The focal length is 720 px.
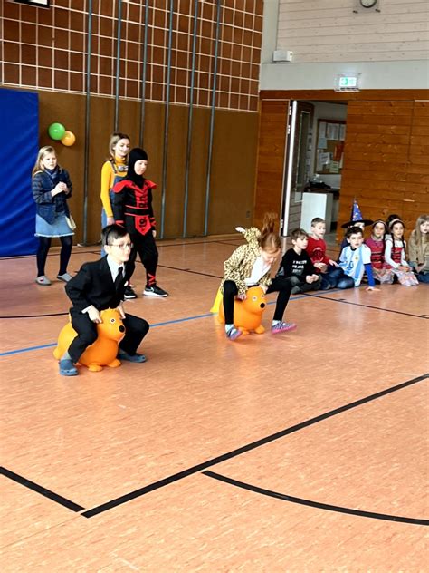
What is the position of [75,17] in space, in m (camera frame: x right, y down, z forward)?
(-1.66, -3.20, 8.59)

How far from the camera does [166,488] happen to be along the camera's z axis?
8.94 feet

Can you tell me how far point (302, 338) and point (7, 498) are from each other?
2.91 meters

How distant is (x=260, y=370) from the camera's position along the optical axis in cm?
431

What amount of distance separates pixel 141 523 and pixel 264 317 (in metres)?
3.34

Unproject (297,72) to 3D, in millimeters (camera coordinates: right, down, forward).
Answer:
(1250, -3218, 10867)

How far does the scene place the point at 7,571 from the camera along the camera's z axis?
2.12 meters

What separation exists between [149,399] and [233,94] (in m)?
8.08

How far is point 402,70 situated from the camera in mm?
9812

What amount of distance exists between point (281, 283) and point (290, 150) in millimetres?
6507

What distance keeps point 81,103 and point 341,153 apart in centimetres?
602

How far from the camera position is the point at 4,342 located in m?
4.66

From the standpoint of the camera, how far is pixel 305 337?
5.14m

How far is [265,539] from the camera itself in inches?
93.7

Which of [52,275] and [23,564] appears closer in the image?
[23,564]

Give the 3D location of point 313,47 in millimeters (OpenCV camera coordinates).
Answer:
(1487, -3577, 10797)

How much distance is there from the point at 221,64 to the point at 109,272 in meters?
7.33

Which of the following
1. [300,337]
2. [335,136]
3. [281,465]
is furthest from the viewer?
[335,136]

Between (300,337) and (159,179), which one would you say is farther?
(159,179)

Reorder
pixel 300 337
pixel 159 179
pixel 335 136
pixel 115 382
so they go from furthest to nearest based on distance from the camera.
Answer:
pixel 335 136
pixel 159 179
pixel 300 337
pixel 115 382

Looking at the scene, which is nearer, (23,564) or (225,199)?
(23,564)

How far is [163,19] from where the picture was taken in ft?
31.6

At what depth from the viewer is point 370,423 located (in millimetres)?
3502
